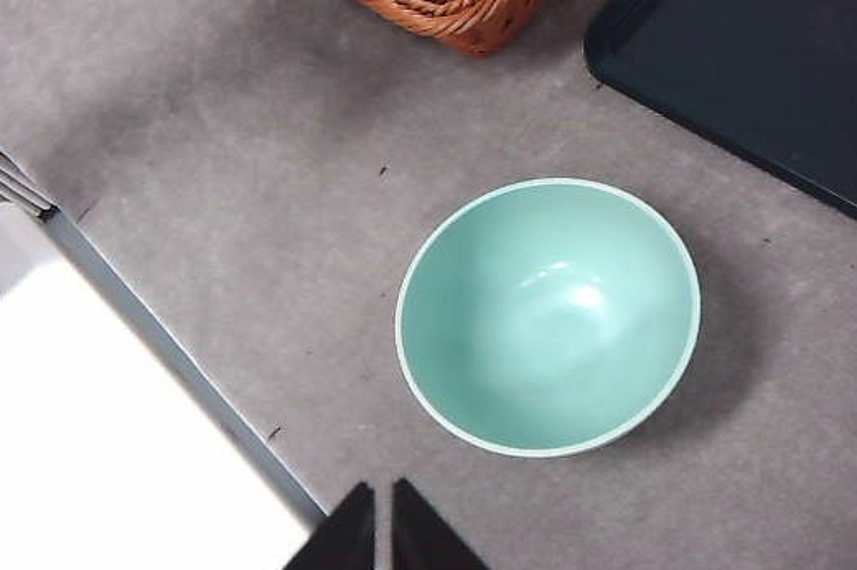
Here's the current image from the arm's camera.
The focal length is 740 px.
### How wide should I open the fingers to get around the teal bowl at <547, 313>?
121 millimetres

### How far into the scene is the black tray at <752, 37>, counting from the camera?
358 millimetres

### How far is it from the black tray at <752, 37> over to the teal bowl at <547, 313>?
167 millimetres

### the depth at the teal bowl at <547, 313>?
348 millimetres

